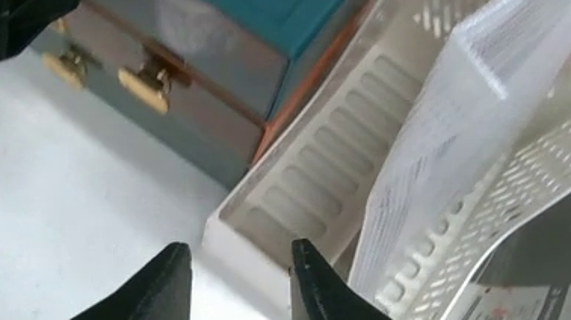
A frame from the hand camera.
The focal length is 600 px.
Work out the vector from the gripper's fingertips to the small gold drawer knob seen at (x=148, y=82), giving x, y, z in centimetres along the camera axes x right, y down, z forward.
(-6.4, -7.7, 22.0)
